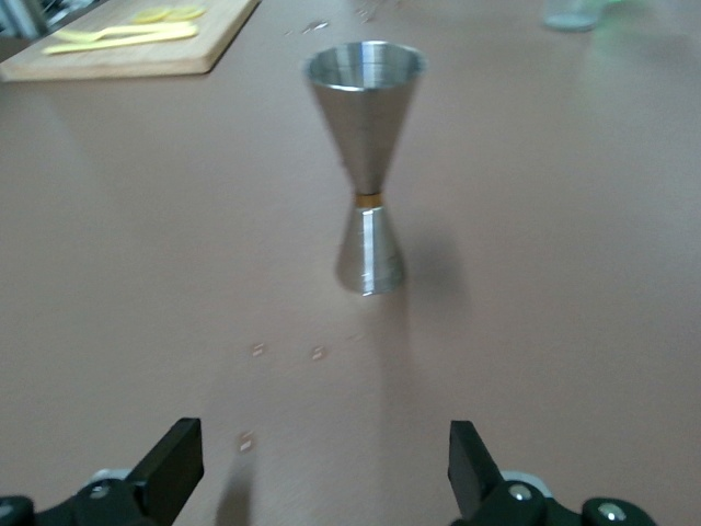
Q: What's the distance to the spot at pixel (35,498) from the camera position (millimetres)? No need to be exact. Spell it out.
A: one hundred sixty-three millimetres
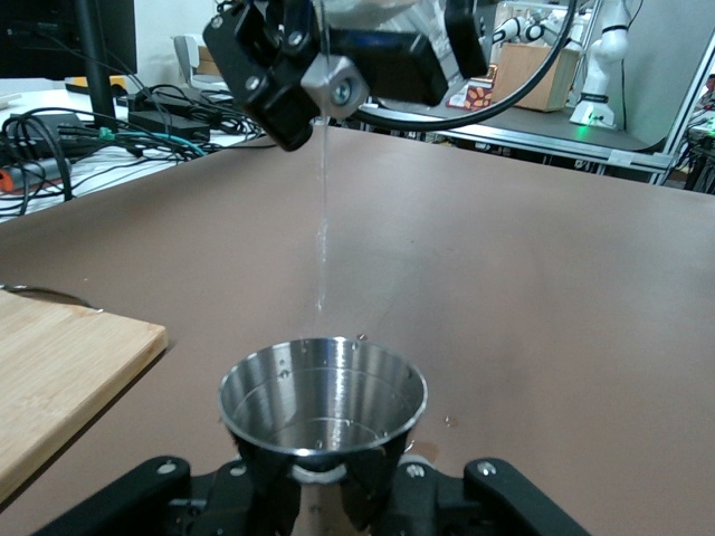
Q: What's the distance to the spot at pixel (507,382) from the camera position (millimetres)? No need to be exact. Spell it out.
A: three hundred fifty-six millimetres
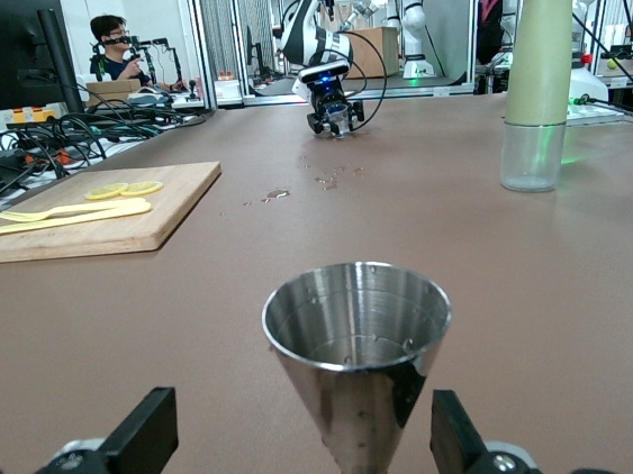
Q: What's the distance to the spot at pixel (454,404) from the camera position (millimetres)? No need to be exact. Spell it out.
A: one hundred thirty-five millimetres
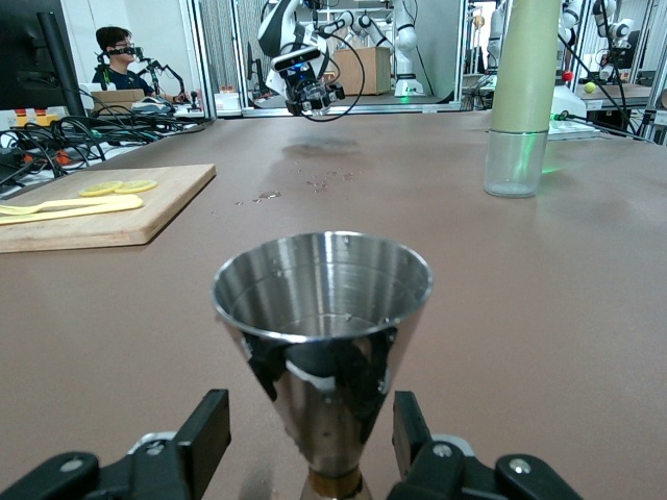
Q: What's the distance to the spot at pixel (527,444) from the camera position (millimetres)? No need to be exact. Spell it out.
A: one hundred eighty-two millimetres
